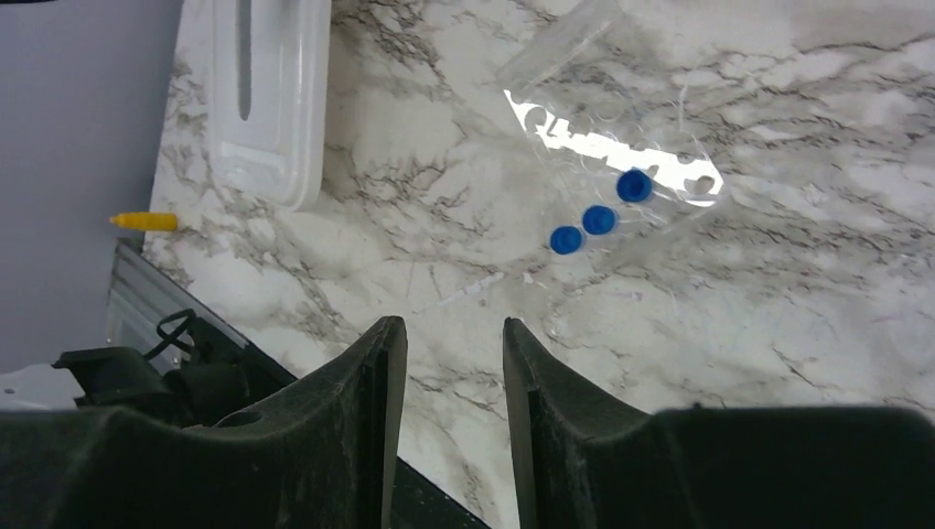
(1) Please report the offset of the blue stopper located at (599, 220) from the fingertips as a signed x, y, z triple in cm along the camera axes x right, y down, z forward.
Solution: (6.1, -3.9, 5.7)
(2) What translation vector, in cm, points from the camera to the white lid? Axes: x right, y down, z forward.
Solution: (-14.2, -16.7, 33.7)
